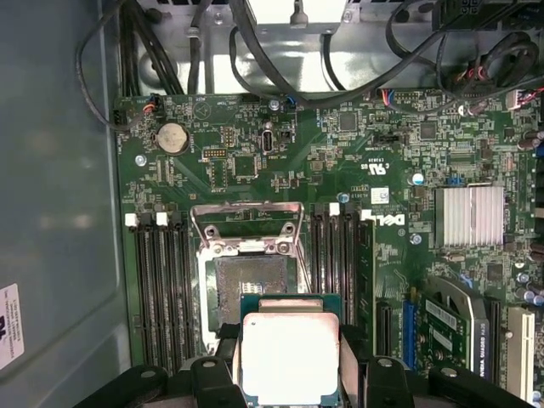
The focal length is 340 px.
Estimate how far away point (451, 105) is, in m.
0.242
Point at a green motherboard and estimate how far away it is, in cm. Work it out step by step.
Position in the image: (354, 180)
Opposite edges: (123, 233), (534, 234)
Size in the image = sqrt((534 - 123)^2 + (234 - 233)^2) = 411 px
Actual size: about 30.5 cm
Depth = focal length * actual size / size in the image = 340 * 30.5 / 411 = 25.2 cm
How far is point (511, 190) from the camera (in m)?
0.248
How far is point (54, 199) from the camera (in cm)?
16.5
